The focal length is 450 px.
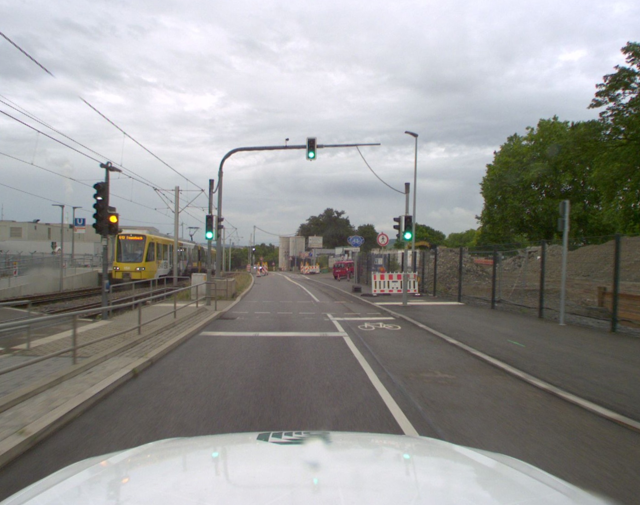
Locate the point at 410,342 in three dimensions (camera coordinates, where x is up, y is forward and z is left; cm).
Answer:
(-169, 855, -168)

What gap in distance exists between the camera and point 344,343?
27.8ft

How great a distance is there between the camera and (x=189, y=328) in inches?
373

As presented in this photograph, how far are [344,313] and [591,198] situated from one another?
256ft

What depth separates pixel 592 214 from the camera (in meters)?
72.8

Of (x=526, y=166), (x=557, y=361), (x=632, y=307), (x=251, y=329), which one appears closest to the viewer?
(x=557, y=361)

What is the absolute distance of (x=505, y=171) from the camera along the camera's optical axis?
7516 cm

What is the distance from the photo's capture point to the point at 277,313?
13.5 metres

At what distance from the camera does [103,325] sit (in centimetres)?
1083

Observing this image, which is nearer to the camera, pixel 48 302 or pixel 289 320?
pixel 289 320

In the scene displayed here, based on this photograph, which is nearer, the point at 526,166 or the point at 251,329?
the point at 251,329

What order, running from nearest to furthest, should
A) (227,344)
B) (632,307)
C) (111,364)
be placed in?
(111,364)
(227,344)
(632,307)

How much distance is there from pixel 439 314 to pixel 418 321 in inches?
74.9

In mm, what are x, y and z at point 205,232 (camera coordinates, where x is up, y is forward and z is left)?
(669, 15627, 4119)

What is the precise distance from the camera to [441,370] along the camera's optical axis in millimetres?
6330

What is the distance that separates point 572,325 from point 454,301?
667 cm

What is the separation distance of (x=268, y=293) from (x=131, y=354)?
620 inches

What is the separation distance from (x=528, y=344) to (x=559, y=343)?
556mm

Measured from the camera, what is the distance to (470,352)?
24.8 ft

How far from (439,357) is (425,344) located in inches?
40.1

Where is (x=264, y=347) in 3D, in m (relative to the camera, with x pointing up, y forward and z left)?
(-1.70, 7.99, 1.04)

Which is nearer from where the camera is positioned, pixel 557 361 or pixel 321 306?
pixel 557 361

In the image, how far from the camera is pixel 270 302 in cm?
1705
